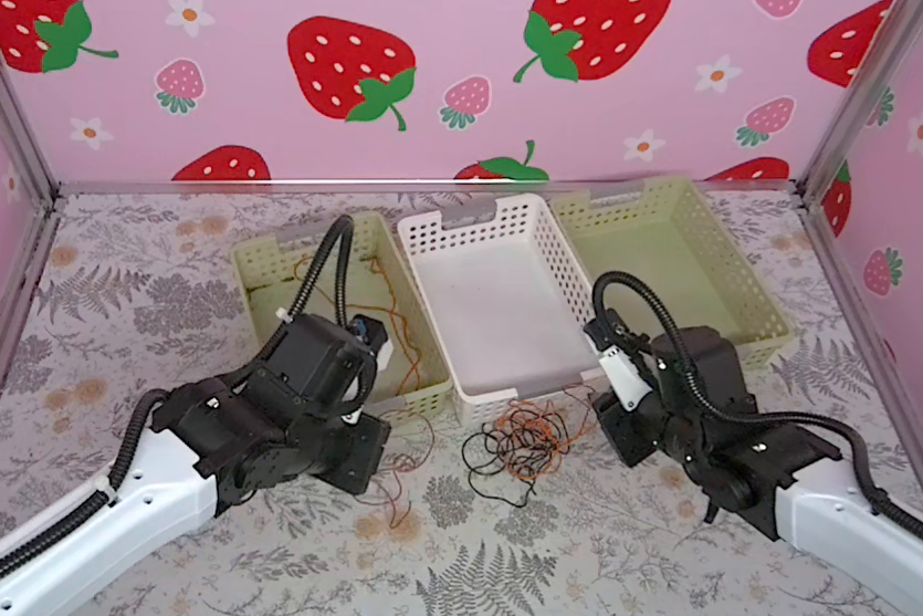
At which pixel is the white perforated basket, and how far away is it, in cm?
(510, 320), 114.0 cm
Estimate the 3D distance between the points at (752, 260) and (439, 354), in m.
0.52
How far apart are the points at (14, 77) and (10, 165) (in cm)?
14.2
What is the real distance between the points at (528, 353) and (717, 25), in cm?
50.3
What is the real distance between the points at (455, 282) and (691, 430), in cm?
47.5
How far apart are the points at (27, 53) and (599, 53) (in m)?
0.77
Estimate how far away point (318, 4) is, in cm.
104.5
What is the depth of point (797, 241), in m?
1.18
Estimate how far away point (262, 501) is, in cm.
92.2
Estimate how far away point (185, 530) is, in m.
0.52
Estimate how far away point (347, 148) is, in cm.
121.3
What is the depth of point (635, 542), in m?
0.89
